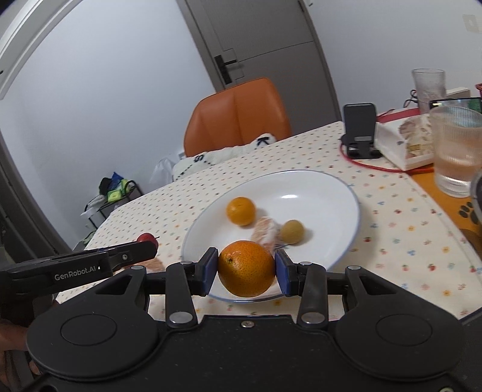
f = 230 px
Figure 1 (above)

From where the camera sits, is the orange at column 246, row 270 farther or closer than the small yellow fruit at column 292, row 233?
Closer.
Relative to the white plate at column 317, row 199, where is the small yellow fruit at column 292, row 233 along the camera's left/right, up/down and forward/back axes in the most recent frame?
39 millimetres to the left, 36 millimetres down, 38 millimetres back.
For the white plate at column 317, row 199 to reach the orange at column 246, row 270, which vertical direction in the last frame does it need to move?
Down.
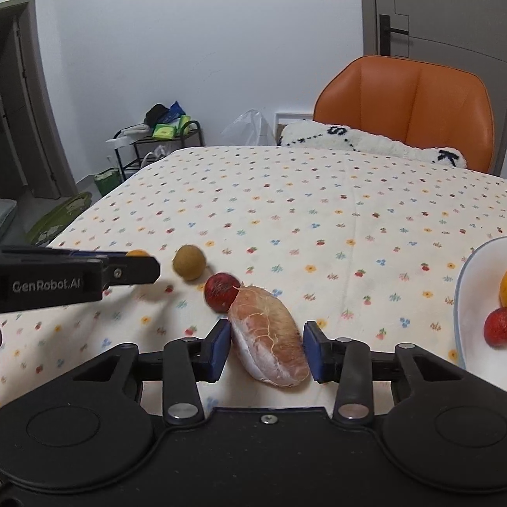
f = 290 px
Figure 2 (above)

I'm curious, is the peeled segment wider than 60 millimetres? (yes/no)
No.
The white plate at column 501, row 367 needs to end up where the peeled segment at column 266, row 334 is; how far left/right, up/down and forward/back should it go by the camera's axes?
142 millimetres to the left, 32 millimetres up, 3 millimetres forward.
